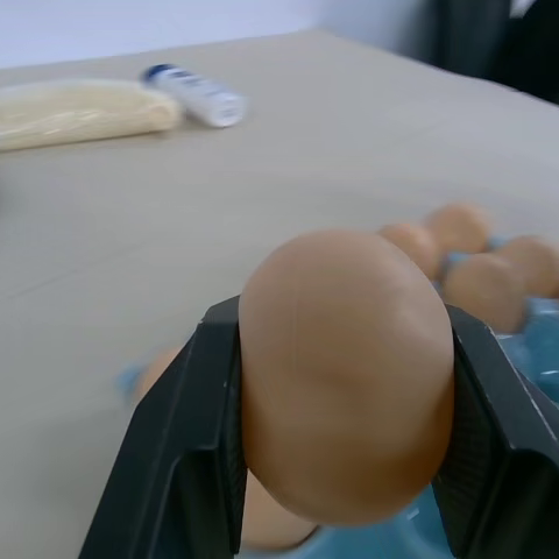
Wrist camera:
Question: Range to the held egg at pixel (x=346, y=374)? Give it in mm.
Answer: Its depth is about 66mm.

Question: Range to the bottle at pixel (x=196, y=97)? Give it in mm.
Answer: Its depth is about 434mm.

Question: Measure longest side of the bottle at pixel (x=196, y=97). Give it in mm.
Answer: close to 112mm

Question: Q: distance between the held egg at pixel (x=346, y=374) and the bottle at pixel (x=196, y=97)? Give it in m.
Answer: ~0.427m

